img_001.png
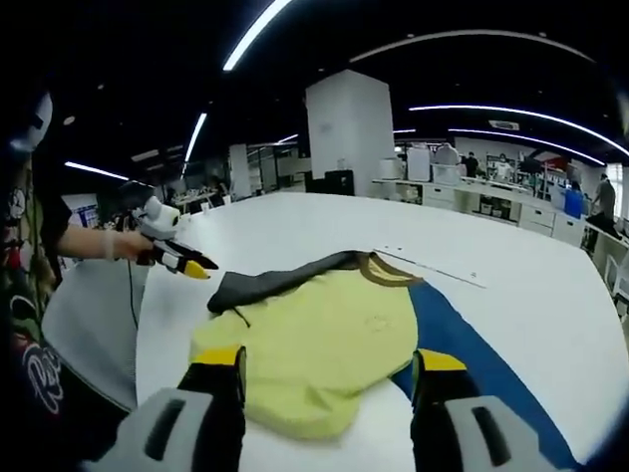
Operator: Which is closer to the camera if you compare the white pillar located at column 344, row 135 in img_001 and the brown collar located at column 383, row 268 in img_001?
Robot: brown collar
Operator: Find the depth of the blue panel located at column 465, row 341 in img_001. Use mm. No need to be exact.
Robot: 194
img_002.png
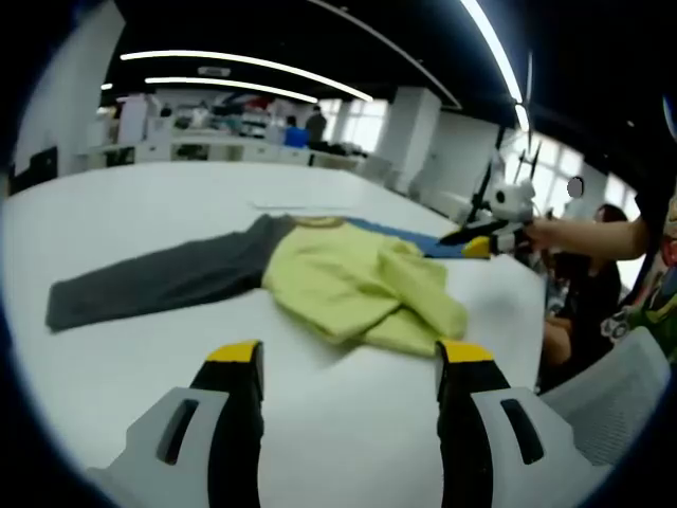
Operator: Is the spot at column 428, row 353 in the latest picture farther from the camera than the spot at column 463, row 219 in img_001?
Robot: no
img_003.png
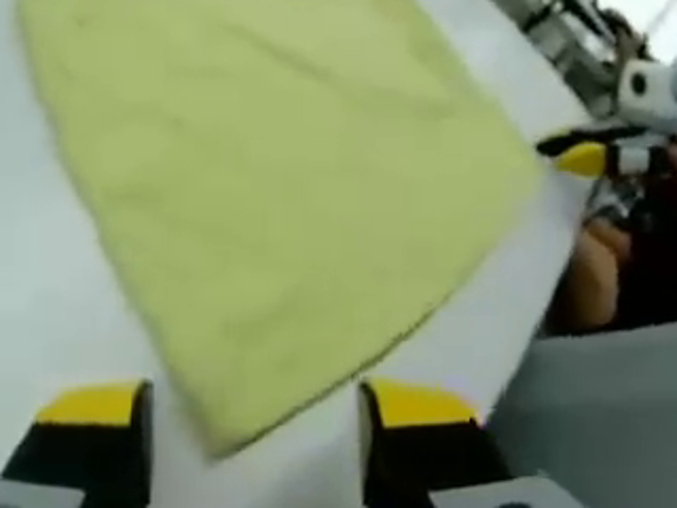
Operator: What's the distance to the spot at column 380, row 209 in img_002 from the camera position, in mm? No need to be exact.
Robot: 701
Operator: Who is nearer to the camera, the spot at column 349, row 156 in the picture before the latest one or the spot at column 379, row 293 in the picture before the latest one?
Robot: spot at column 379, row 293 in the picture before the latest one
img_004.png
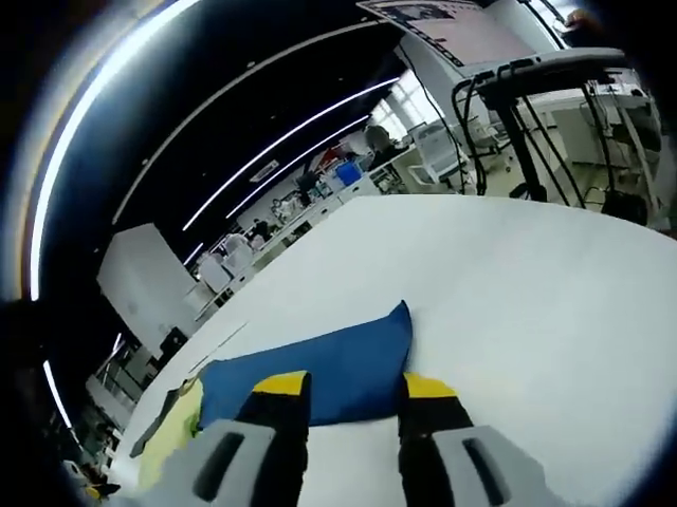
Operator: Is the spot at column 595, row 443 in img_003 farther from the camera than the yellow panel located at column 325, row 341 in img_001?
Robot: no
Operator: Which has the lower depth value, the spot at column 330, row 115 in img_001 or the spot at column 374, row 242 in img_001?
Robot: spot at column 374, row 242 in img_001
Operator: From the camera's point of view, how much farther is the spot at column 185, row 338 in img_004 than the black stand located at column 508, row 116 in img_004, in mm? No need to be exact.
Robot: 1853
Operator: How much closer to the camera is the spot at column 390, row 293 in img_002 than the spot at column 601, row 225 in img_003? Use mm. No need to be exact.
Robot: 587
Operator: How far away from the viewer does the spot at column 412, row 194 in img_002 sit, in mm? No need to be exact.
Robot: 4040
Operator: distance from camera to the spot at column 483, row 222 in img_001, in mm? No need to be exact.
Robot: 659
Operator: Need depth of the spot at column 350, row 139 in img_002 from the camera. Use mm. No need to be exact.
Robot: 5302
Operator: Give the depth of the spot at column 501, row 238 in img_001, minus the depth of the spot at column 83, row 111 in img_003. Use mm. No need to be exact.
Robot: 347
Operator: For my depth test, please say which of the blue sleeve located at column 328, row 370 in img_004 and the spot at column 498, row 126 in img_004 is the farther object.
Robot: spot at column 498, row 126 in img_004
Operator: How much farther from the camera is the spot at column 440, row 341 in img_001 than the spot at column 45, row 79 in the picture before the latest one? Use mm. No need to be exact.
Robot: 66
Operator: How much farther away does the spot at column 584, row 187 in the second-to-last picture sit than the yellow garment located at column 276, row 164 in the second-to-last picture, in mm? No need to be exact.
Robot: 265
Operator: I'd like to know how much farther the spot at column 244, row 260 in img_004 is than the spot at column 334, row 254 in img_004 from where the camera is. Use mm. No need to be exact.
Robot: 1820
